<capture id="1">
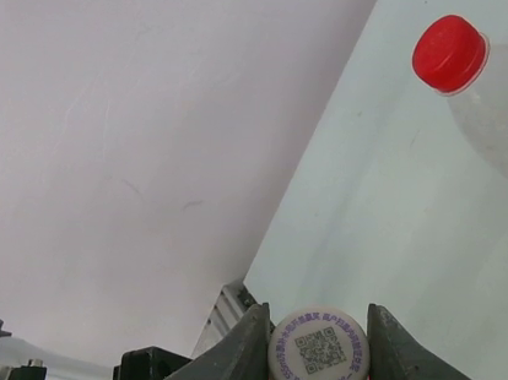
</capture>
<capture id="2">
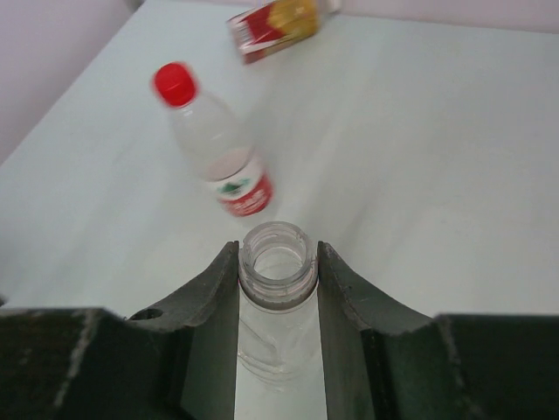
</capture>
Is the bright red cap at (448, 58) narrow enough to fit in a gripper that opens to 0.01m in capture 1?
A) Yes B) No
B) No
